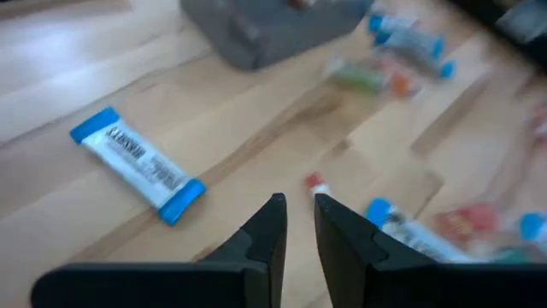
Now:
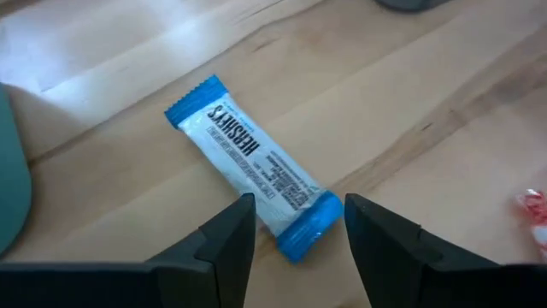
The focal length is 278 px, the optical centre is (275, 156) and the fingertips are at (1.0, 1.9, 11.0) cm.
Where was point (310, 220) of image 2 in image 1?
[181, 197]
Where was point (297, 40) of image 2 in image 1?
[172, 86]
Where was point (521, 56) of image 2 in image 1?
[310, 98]
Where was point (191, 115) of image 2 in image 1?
[91, 134]
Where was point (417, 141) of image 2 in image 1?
[252, 147]
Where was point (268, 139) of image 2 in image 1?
[152, 148]
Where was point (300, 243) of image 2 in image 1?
[175, 212]
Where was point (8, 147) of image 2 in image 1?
out of view
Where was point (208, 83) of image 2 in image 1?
[106, 111]
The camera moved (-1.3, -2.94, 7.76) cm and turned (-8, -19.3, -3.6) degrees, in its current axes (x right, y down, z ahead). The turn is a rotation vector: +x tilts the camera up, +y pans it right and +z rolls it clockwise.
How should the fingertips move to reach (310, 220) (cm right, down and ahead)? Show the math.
Match in image 1: (181, 197)
Lens distortion: small
Without the rotation = (181, 197) rotated by (8, 19.3, 3.6) degrees = (277, 154)
Parallax in y = 154 - 220 = -66 px
Pixels from centre = 154 - 156 = -2 px
Depth = (focal length * move down - pixels from centre * move ahead) / parallax = (278 * (-2.94) - (-2) * 7.76) / (-66) = (-817.32 - (-15.52)) / (-66) = -801.8 / (-66) = 12.1 cm
Right of the camera = (x - centre x) * depth / focal length = (310 - 275) * 12.1 / 278 = 1.5 cm
Down from the camera = (y - centre y) * depth / focal length = (220 - 156) * 12.1 / 278 = 2.8 cm
From the fingertips = (right, down, depth) - fingertips = (1.5, 2.8, 12.1) - (1.0, 1.9, 11.0) = (0.5, 0.9, 1.1) cm
Between the fingers? maybe
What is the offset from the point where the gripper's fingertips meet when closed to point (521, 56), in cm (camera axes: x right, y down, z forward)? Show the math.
Match in image 1: (310, 98)
Lens distortion: small
Without the rotation = (310, 98) rotated by (8, 19.3, 3.6) degrees = (423, 52)
Parallax in x = 423 - 521 = -98 px
Pixels from centre = 423 - 275 = 148 px
Depth = (focal length * move right - pixels from centre * move ahead) / parallax = (278 * (-1.3) - 148 * 7.76) / (-98) = (-361.4 - 1148.48) / (-98) = -1509.88 / (-98) = 15.4 cm
Right of the camera ~ 13.8 cm
Down from the camera ~ -5.6 cm
From the fingertips = (right, down, depth) - fingertips = (13.8, -5.6, 15.4) - (1.0, 1.9, 11.0) = (12.8, -7.5, 4.4) cm
Between the fingers? no
